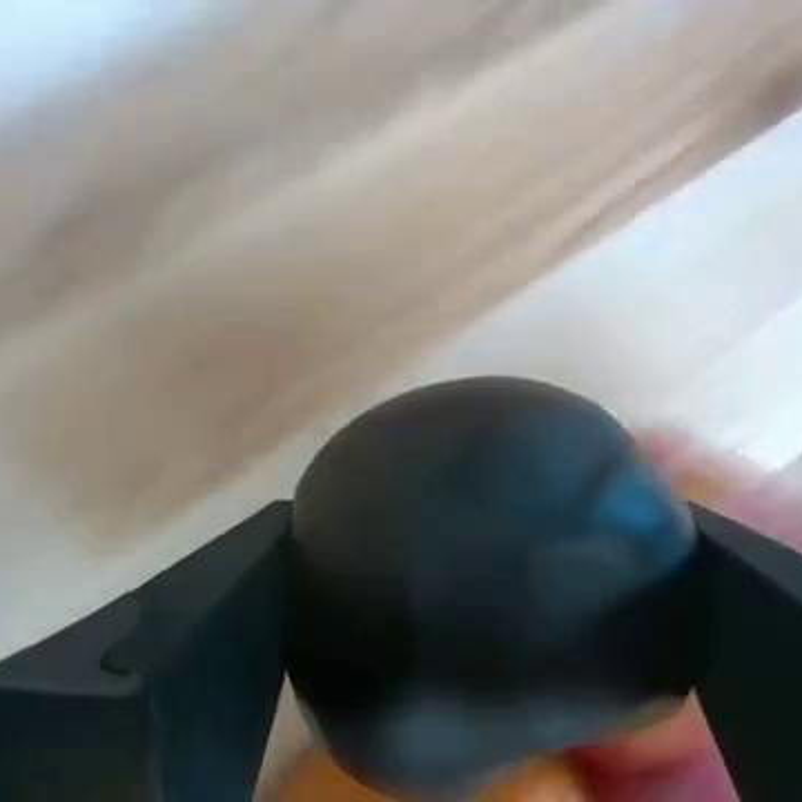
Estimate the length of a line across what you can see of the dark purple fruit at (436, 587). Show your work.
Actual size ≈ 4.7 cm
Opposite edges: (297, 587), (682, 587)
Size in the image = 682 - 297 = 385 px
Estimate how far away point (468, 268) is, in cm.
15.4
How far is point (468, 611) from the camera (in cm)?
8.0
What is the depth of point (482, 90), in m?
0.14
